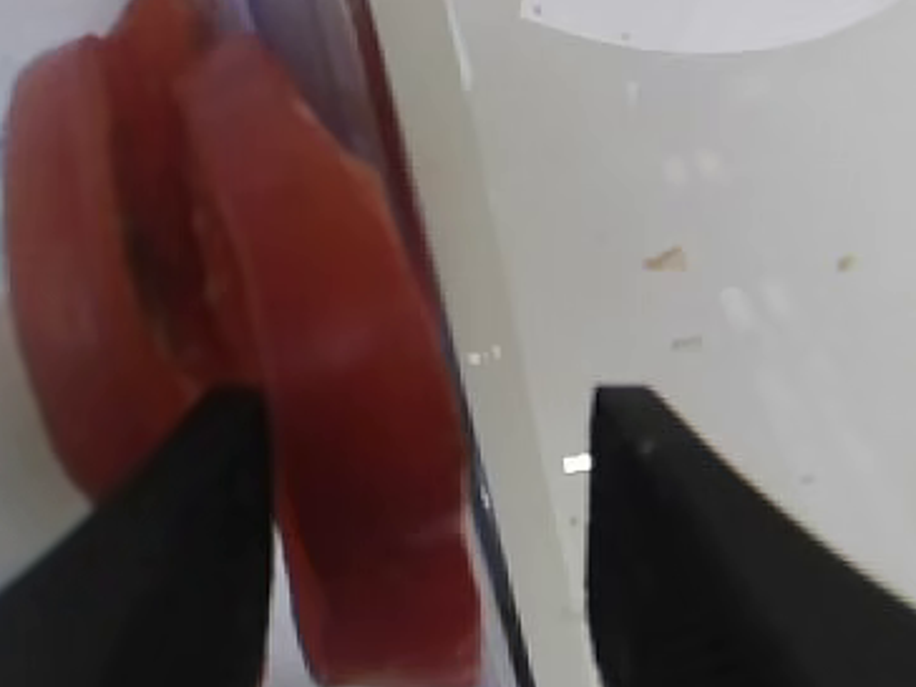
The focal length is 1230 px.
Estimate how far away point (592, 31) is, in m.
0.160
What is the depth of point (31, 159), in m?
0.118
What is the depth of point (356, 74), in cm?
16.2
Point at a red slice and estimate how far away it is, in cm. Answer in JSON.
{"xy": [366, 426], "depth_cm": 9.9}
